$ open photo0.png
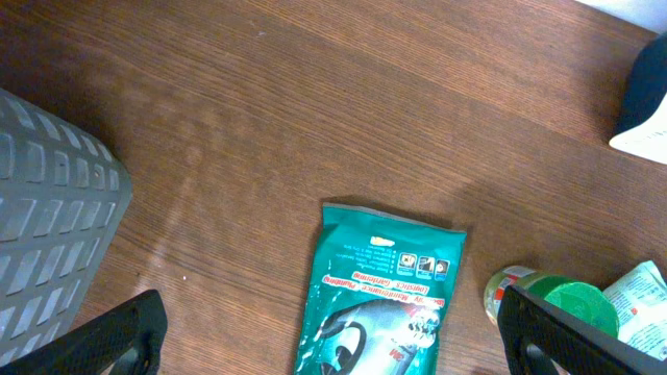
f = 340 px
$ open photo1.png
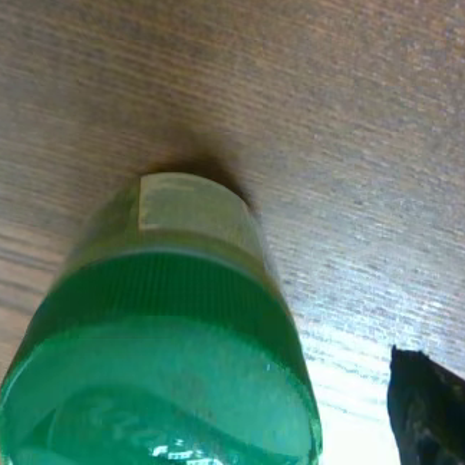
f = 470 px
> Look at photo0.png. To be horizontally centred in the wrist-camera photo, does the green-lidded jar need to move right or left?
left
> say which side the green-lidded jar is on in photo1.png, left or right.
left
